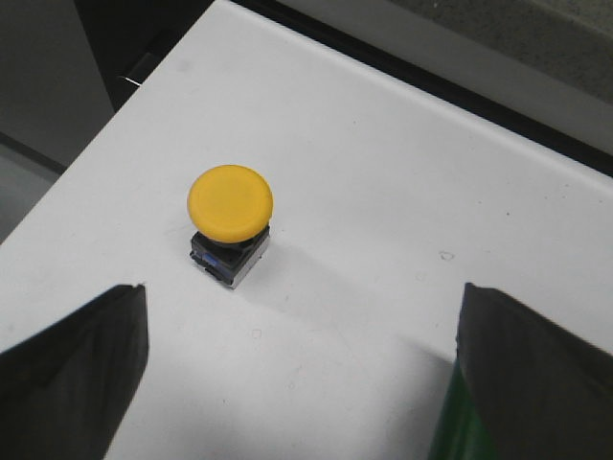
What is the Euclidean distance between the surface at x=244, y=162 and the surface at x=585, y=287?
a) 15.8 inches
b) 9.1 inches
b)
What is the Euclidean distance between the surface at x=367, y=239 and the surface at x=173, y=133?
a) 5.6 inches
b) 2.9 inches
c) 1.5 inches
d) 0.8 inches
a)
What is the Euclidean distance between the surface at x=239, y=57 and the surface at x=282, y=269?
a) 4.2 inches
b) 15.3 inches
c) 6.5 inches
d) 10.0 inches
c)
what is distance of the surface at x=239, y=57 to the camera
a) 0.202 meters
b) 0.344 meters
b)
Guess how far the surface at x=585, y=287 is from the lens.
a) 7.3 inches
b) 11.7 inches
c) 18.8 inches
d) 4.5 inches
b)
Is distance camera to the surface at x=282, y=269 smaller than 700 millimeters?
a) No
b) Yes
b)
